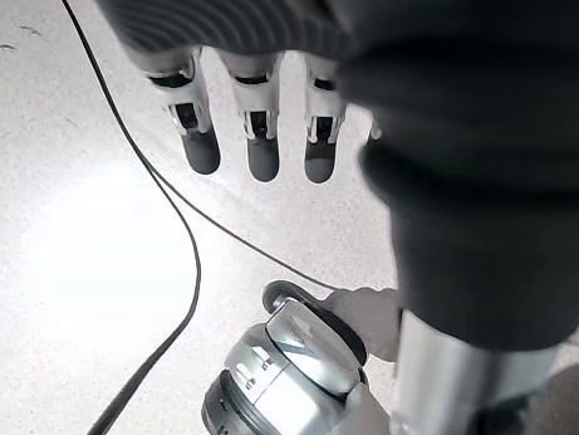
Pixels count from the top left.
Pixel (221,143) has a depth from the camera of 25.4 in.
The scene depth at pixel (230,230) is 24.5 in.
Pixel (205,270) sits 24.0 in from the camera.
Between pixel (72,154) and pixel (205,270), the distance is 11.3 in.
The range from the camera to pixel (32,284) is 24.3 in.
